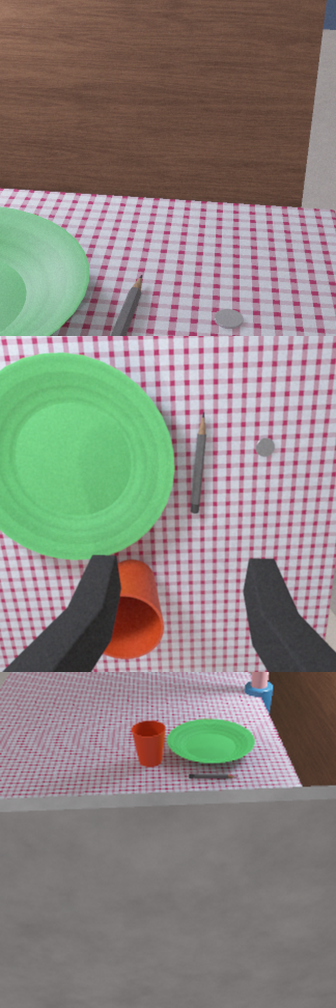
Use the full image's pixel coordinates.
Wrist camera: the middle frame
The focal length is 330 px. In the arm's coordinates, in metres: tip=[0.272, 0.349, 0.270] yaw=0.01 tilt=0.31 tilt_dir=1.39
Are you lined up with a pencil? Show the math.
Pencil: at (198, 466)
Where the gripper would land: (168, 435)
Gap right in the picture ≈ 0.035 m
Gap up in the picture ≈ -0.037 m
Picture right, in the arm's axes = (cos(yaw), sin(yaw)) = (cos(0.01), sin(0.01)) = (1.000, 0.010)
Picture up, in the arm's axes = (-sin(yaw), cos(yaw)) = (-0.010, 1.000)
Move = gap right * picture right + gap up * picture up = 0.035 * (1.000, 0.010) + (-0.037) * (-0.010, 1.000) = (0.035, -0.037) m
Goal = tip + move = (0.272, 0.349) + (0.035, -0.037) = (0.307, 0.312) m
Length of the move = sqrt(0.035^2 + (-0.037)^2) = 0.051 m
Lined up (within 0.02 m)? 0.051 >= 0.02, so no
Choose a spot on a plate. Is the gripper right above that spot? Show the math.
Plate: at (67, 455)
Where the gripper would land: (168, 435)
Gap right in the picture ≈ -0.114 m
Gap up in the picture ≈ -0.026 m
Picture right, in the arm's axes = (cos(yaw), sin(yaw)) = (cos(0.01), sin(0.01)) = (1.000, 0.010)
Picture up, in the arm's axes = (-sin(yaw), cos(yaw)) = (-0.010, 1.000)
Move = gap right * picture right + gap up * picture up = -0.114 * (1.000, 0.010) + (-0.026) * (-0.010, 1.000) = (-0.114, -0.027) m
Goal = tip + move = (0.272, 0.349) + (-0.114, -0.027) = (0.158, 0.322) m
Length of the move = sqrt((-0.114)^2 + (-0.027)^2) = 0.117 m
Lined up (within 0.02 m)? 0.117 >= 0.02, so no
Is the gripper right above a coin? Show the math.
Coin: at (265, 447)
Where the gripper would land: (168, 435)
Gap right in the picture ≈ 0.111 m
Gap up in the picture ≈ -0.017 m
Picture right, in the arm's axes = (cos(yaw), sin(yaw)) = (cos(0.01), sin(0.01)) = (1.000, 0.010)
Picture up, in the arm's axes = (-sin(yaw), cos(yaw)) = (-0.010, 1.000)
Move = gap right * picture right + gap up * picture up = 0.111 * (1.000, 0.010) + (-0.017) * (-0.010, 1.000) = (0.111, -0.016) m
Goal = tip + move = (0.272, 0.349) + (0.111, -0.016) = (0.383, 0.333) m
Length of the move = sqrt(0.111^2 + (-0.016)^2) = 0.112 m
Lined up (within 0.02 m)? 0.112 >= 0.02, so no
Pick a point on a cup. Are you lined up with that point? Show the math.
Cup: at (136, 614)
Where the gripper would land: (168, 435)
Gap right in the picture ≈ -0.040 m
Gap up in the picture ≈ -0.219 m
Picture right, in the arm's axes = (cos(yaw), sin(yaw)) = (cos(0.01), sin(0.01)) = (1.000, 0.010)
Picture up, in the arm's axes = (-sin(yaw), cos(yaw)) = (-0.010, 1.000)
Move = gap right * picture right + gap up * picture up = -0.040 * (1.000, 0.010) + (-0.219) * (-0.010, 1.000) = (-0.038, -0.219) m
Goal = tip + move = (0.272, 0.349) + (-0.038, -0.219) = (0.234, 0.130) m
Length of the move = sqrt((-0.038)^2 + (-0.219)^2) = 0.222 m
Lined up (within 0.02 m)? 0.222 >= 0.02, so no
